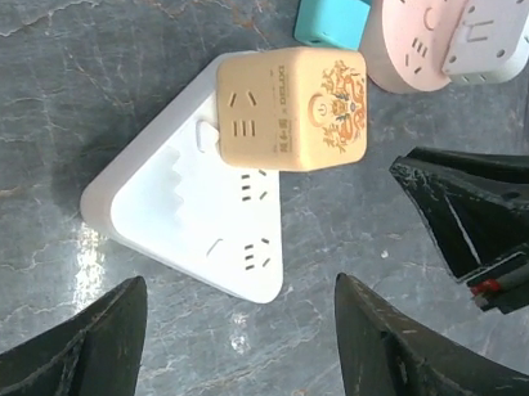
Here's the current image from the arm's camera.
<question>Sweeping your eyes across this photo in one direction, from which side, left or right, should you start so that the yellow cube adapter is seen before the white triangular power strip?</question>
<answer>Right</answer>
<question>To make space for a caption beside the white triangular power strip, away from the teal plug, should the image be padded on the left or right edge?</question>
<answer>Left</answer>
